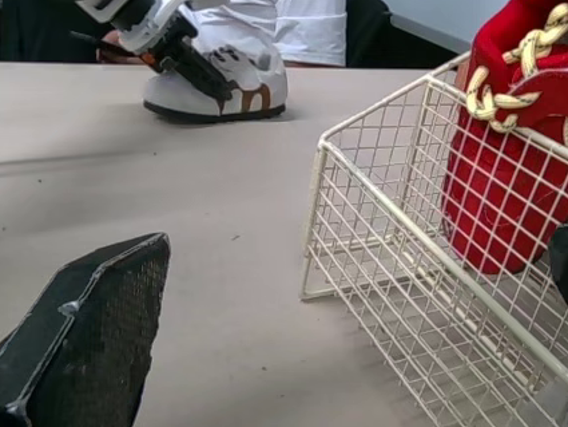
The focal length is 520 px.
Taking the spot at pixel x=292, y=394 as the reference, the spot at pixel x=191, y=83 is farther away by 25 cm.
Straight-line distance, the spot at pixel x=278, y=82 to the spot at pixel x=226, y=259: 27 cm.
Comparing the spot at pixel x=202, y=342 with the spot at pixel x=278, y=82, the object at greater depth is the spot at pixel x=278, y=82.
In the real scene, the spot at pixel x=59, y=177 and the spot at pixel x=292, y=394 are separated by 26 cm, point to point.
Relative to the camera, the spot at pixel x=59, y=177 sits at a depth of 42 cm.
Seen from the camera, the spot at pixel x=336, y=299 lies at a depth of 33 cm.
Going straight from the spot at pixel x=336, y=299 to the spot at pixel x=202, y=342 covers 9 cm.
